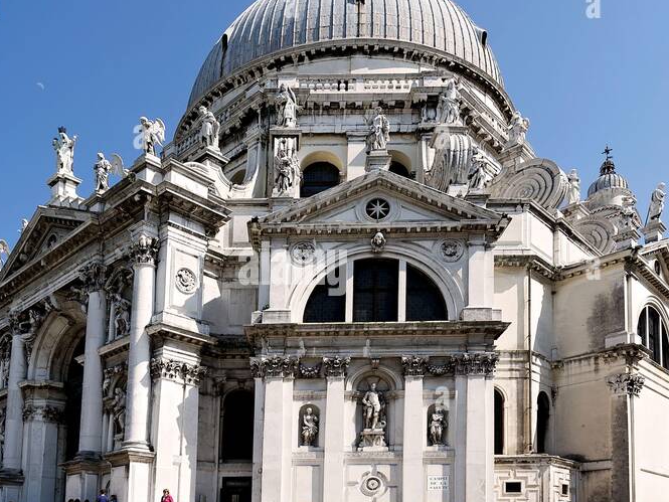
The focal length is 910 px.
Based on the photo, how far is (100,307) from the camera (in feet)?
122

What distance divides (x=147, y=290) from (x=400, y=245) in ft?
31.7

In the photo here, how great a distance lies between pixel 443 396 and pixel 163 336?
10.4 m

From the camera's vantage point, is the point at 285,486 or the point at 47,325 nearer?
the point at 285,486

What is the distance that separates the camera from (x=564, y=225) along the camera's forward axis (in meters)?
40.8

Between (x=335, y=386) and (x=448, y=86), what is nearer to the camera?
(x=335, y=386)

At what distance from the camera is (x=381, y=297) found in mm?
33171

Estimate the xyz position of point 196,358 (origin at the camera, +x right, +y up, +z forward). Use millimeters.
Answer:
(-5282, -4119, 34557)

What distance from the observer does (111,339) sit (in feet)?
119

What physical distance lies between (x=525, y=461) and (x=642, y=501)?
6299 mm

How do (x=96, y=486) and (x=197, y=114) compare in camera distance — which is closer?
(x=96, y=486)

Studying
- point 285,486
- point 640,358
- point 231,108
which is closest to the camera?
point 285,486

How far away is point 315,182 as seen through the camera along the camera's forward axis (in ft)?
143

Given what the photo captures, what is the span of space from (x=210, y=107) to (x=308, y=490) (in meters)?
25.9

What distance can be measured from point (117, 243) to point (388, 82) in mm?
16443

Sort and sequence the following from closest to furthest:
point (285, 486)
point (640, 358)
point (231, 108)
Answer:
point (285, 486), point (640, 358), point (231, 108)

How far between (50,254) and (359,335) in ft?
54.2

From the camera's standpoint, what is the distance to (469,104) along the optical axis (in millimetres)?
45535

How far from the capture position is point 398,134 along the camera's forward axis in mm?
43939

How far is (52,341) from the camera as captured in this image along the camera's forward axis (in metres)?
42.8

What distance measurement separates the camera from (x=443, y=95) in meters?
42.9

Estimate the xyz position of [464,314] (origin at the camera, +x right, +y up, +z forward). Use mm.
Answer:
(4498, -2217, 31882)

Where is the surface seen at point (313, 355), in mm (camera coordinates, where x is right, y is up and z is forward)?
(-752, -3703, 32098)
